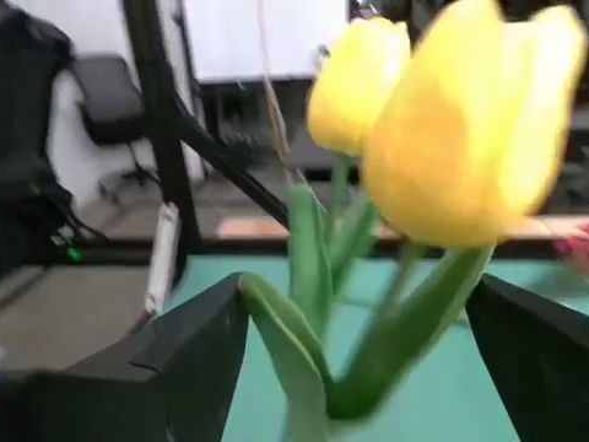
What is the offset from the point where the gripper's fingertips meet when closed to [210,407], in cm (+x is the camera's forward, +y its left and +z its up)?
(-2.9, 3.6, -1.8)

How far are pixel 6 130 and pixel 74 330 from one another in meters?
0.314

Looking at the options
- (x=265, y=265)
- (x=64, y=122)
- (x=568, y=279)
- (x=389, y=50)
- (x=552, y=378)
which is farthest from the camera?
(x=64, y=122)

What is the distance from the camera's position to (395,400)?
37.3 cm

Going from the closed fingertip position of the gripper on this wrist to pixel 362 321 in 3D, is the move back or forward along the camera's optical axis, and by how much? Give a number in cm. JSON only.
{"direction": "forward", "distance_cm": 37.0}

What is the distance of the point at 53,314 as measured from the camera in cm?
56.1

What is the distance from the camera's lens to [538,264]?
21.04 inches

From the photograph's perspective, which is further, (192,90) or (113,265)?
(192,90)

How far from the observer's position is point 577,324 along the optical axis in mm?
69

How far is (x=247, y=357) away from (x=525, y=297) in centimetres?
39.9

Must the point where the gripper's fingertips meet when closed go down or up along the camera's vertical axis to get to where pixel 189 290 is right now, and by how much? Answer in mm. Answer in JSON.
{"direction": "down", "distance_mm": 79}

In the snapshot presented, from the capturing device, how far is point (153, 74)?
20.31 inches

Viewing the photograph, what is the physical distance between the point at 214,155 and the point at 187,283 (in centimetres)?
18.8

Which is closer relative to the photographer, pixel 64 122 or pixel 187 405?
pixel 187 405

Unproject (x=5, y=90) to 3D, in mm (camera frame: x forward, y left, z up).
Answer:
(590, 404, 184)

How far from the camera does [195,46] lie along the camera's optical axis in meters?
2.940

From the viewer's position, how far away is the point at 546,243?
56.3 centimetres

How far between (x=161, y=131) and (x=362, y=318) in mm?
358

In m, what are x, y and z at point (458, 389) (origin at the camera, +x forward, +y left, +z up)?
(0.376, -0.161, -0.166)

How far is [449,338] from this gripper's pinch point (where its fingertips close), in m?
0.386

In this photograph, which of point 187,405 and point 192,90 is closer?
point 187,405

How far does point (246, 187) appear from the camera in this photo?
58.3 cm

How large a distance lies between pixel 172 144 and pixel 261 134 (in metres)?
2.904

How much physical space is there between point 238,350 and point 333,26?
10.014ft

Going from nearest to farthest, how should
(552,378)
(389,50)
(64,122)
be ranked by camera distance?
(552,378), (389,50), (64,122)

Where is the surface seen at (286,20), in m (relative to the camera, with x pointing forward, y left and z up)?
(2.803, 0.051, 1.413)

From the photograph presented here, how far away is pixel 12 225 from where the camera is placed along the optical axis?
645 mm
